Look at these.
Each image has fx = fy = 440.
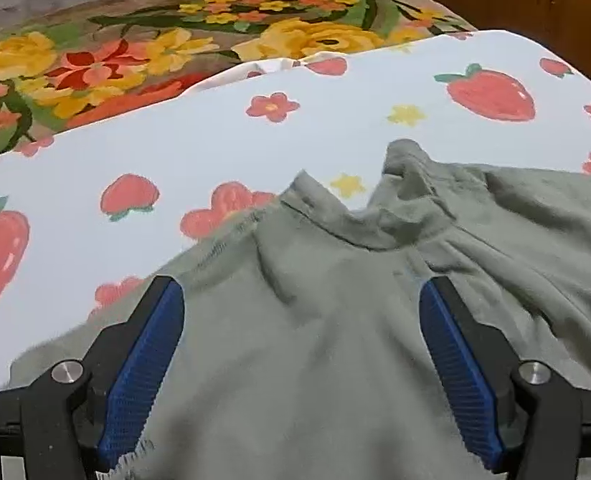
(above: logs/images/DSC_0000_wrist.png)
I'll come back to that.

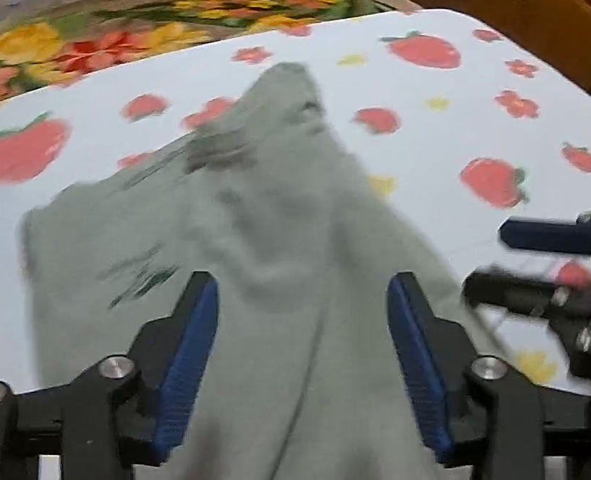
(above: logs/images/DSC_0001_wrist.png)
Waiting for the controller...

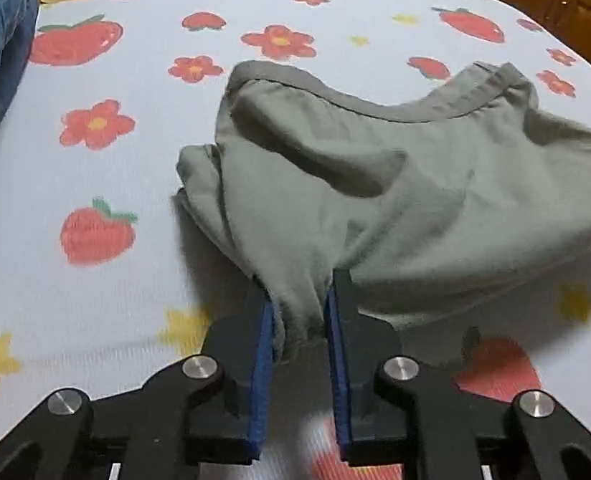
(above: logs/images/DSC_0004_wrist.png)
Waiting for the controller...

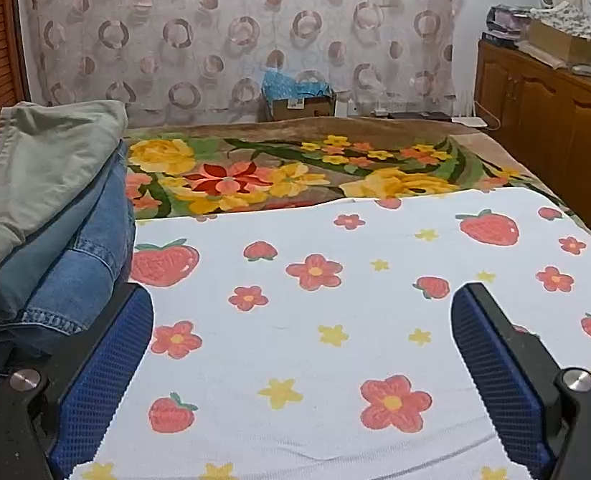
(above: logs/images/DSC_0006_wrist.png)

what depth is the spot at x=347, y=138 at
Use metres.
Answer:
1.421 meters
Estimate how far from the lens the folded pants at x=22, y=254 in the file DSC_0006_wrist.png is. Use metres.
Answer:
0.244 meters
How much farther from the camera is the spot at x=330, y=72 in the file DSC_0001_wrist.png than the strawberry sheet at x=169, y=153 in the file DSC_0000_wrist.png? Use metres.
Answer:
0.097 meters
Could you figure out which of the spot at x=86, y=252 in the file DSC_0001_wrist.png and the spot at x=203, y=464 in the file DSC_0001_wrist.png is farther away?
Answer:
The spot at x=86, y=252 in the file DSC_0001_wrist.png
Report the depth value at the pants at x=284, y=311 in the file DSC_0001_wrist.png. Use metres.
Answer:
0.207 meters
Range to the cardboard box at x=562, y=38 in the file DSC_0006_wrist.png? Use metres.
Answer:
1.487 meters
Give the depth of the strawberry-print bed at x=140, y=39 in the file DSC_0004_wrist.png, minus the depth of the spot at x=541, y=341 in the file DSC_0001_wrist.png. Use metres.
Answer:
0.080 meters
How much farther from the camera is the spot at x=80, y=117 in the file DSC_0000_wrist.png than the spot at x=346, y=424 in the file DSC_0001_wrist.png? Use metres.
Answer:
0.545 meters
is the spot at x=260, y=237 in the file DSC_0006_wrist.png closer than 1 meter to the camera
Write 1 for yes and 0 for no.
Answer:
1
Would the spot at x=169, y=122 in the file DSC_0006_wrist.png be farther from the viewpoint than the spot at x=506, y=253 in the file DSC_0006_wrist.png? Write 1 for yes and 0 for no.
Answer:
1
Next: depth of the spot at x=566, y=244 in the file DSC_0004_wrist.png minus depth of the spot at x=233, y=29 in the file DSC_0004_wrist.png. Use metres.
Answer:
-0.157 meters
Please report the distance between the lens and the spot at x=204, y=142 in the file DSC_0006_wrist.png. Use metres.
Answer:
1.383 meters
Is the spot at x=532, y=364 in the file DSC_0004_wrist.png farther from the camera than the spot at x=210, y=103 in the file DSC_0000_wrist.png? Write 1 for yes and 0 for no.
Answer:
0
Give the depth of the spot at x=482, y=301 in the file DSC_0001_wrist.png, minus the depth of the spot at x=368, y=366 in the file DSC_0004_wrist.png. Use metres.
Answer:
0.101 meters
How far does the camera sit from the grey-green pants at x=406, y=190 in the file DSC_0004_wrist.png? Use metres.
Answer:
0.141 meters
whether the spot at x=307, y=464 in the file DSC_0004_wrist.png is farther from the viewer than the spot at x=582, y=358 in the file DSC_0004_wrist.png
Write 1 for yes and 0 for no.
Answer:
0
